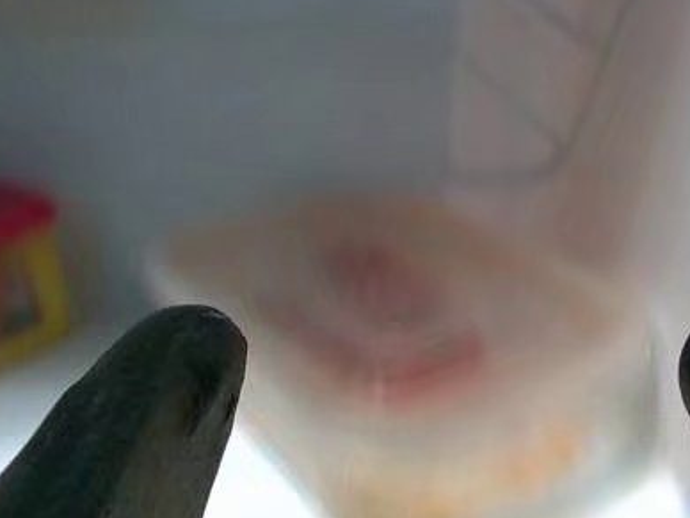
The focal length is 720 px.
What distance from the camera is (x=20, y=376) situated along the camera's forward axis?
1.100ft

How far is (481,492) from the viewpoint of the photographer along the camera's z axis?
0.767ft

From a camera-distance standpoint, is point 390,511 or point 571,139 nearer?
point 390,511

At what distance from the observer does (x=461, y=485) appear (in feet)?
0.775

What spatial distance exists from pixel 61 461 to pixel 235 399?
37 mm

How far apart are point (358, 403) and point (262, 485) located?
0.044 metres

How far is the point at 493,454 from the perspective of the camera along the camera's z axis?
0.242m

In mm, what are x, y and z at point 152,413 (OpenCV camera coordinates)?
(-19, 15, 72)

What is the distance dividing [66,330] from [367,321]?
0.161 meters

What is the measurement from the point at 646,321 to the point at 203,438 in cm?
20.2

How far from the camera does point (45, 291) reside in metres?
0.342

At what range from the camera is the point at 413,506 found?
0.233 metres

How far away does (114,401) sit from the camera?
0.072 metres

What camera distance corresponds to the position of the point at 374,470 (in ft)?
0.805

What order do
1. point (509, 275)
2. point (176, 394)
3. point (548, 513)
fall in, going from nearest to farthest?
point (176, 394), point (548, 513), point (509, 275)

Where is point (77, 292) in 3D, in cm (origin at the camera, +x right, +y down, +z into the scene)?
(-12.6, 1.6, 35.5)

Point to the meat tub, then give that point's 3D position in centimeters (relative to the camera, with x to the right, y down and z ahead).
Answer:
[429, 349], at (3.1, 3.3, 25.8)

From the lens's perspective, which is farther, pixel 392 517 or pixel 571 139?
pixel 571 139
